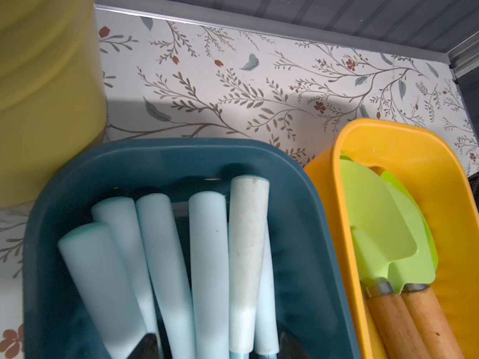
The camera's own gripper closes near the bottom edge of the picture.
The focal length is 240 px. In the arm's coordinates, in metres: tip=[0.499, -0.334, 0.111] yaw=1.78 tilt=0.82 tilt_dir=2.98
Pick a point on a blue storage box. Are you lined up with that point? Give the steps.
Blue storage box: at (177, 166)
Going straight down, the gripper lands at: (186, 325)
Offset right in the image ≈ -0.012 m
Offset up in the image ≈ 0.086 m
Image right, in the arm's axes = (cos(yaw), sin(yaw)) = (cos(1.78), sin(1.78)) = (-0.208, 0.978)
Image up, in the arm's axes = (-sin(yaw), cos(yaw)) = (-0.978, -0.208)
Move = offset right × image right + offset up × image up = -0.012 × (-0.208, 0.978) + 0.086 × (-0.978, -0.208) = (-0.082, -0.030) m
Target = tip + move = (0.499, -0.334) + (-0.082, -0.030) = (0.417, -0.364) m
Distance to move = √((-0.082)² + (-0.030)²) = 0.087 m
Lined up (within 0.02 m)? 0.087 ≥ 0.02, so no
